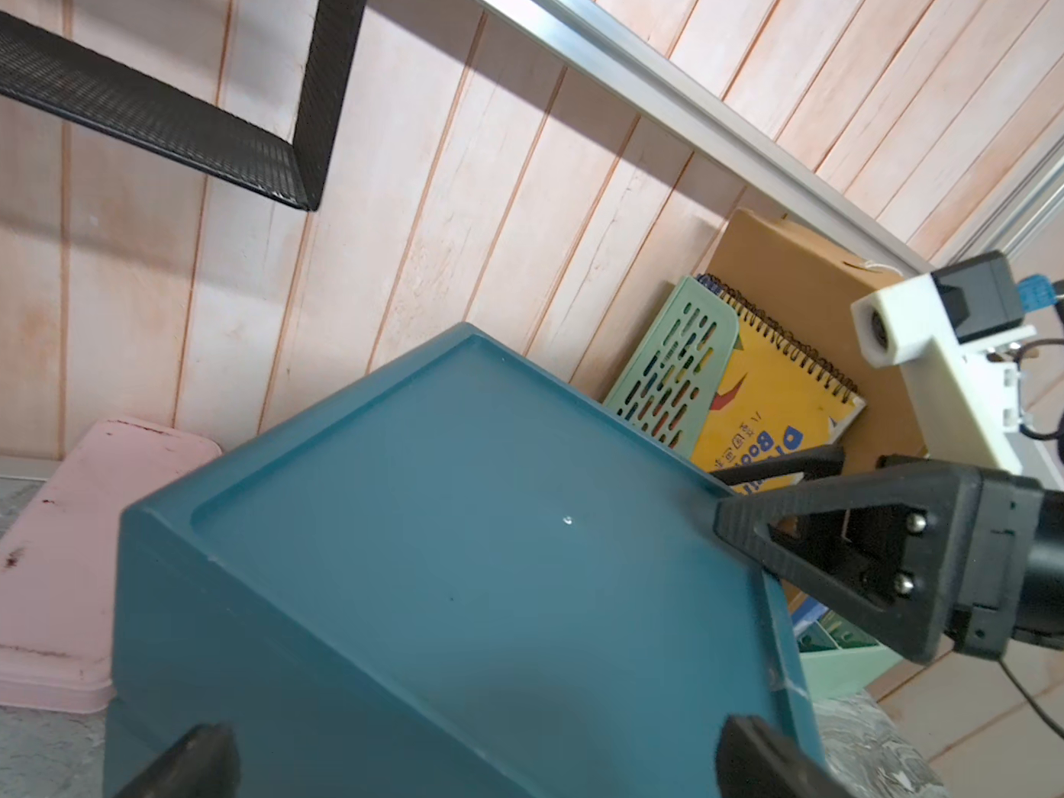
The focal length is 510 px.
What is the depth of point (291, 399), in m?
0.439
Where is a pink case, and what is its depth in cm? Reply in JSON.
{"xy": [18, 648], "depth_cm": 25.4}
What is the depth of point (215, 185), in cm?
33.7
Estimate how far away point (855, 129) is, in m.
0.468
